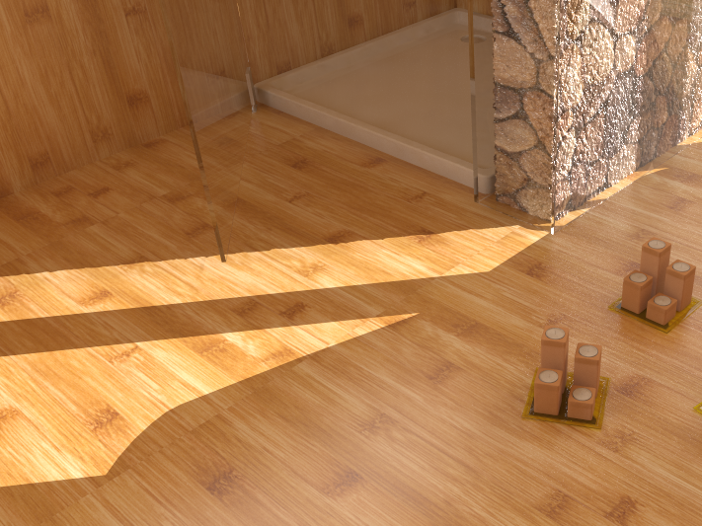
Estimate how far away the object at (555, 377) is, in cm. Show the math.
Edges: (562, 325), (545, 420)
True size ~ 17.2 cm
Apparent size = sqrt((562 - 545)**2 + (420 - 325)**2) = 97 px
Focal length ~ 880 px
Distance = focal length * true size / apparent size = 880 * 17.2 / 97 = 156.0 cm
